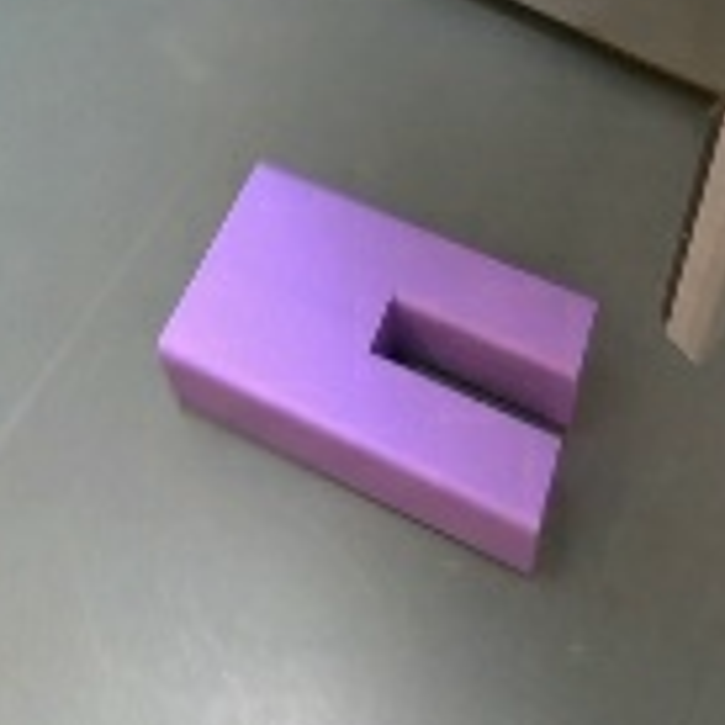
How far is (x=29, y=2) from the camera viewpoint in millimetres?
306

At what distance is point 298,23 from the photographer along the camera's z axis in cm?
29.1

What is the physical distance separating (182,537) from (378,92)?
0.414 ft

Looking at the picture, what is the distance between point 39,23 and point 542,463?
220mm

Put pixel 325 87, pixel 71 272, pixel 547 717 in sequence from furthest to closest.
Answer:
pixel 325 87 > pixel 71 272 > pixel 547 717

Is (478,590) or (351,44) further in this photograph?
(351,44)

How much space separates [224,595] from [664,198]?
0.153m

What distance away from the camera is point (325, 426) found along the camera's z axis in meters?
0.201

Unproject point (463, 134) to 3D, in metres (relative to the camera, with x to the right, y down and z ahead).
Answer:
(0.033, -0.055, 0.263)

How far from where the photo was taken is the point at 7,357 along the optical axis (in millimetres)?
241

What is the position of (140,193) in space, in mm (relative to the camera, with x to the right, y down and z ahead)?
(-68, -40, 263)

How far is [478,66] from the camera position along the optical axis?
276 mm

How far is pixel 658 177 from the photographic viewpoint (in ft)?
0.819

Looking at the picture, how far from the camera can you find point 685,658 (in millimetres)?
190

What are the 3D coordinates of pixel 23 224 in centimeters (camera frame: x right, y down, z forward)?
(-10.1, -3.2, 26.1)

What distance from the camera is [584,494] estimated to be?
0.684ft

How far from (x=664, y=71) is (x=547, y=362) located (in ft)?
0.366

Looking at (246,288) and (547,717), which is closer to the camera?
(547,717)

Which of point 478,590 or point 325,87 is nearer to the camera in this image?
point 478,590

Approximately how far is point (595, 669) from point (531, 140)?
128 mm

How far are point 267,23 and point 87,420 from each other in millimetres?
125

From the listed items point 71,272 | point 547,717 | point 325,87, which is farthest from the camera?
point 325,87

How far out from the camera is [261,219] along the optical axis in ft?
0.751
